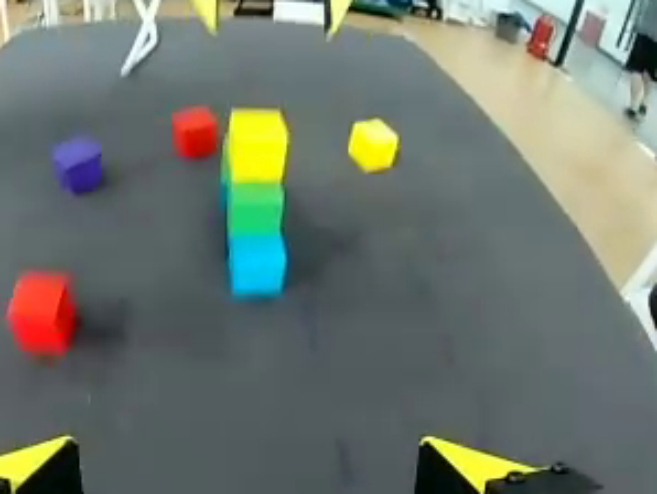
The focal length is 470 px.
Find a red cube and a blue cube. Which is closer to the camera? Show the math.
Red cube: pixel (42, 307), depth ≈ 23.0 cm
Blue cube: pixel (254, 254), depth ≈ 27.5 cm
Compare the depths: 23.0 < 27.5
Closer to the camera: red cube
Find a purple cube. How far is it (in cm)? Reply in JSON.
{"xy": [78, 155], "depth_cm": 32.9}
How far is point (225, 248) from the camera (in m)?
0.318
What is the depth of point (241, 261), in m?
0.273
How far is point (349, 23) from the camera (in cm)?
319.1
